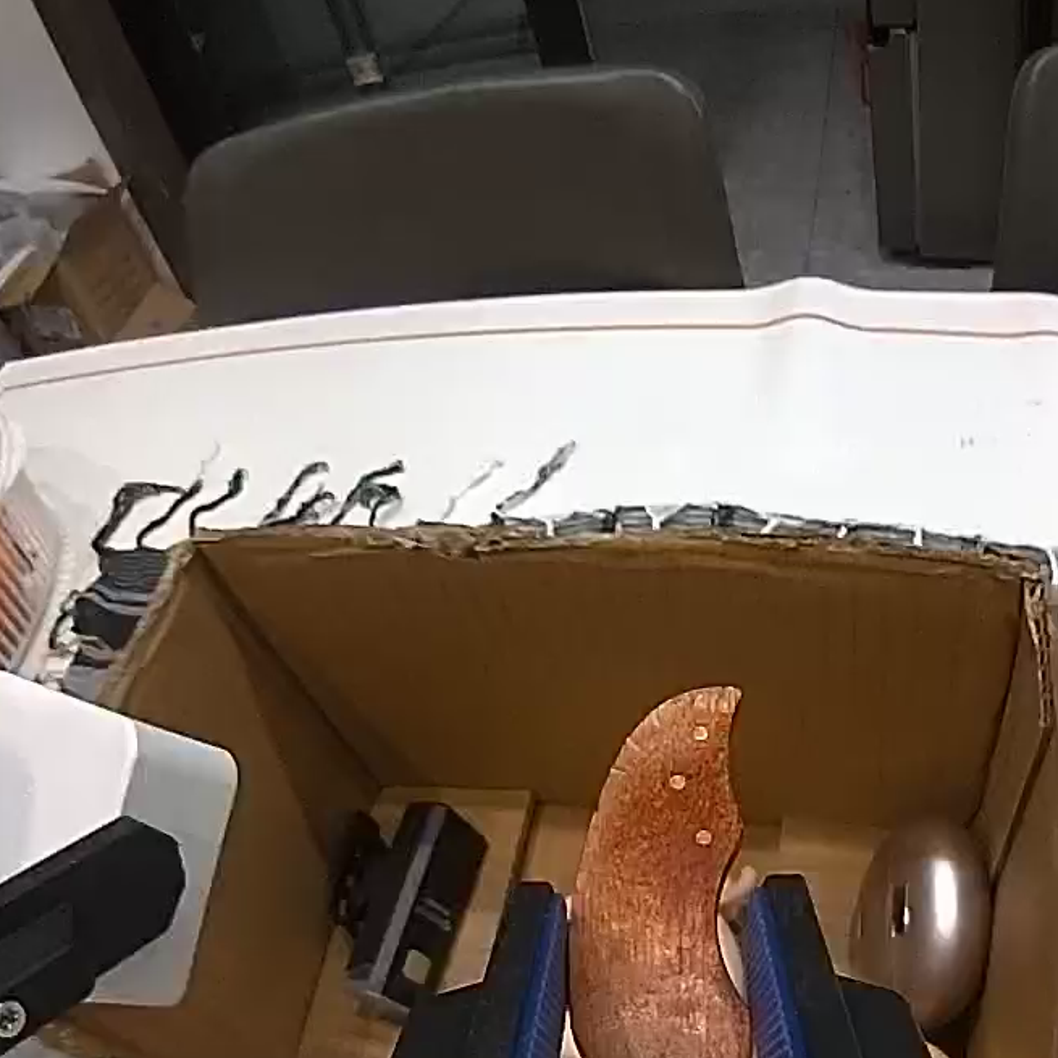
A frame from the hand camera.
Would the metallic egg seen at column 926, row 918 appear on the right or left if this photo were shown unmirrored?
Right
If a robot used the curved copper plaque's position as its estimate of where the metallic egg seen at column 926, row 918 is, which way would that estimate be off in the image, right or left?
Left
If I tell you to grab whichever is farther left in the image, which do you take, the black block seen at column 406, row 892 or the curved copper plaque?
The black block
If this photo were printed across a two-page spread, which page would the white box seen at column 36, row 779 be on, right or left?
Left
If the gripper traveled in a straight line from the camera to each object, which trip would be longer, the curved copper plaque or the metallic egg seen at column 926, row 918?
The metallic egg
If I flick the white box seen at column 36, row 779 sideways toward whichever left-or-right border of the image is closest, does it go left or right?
Left
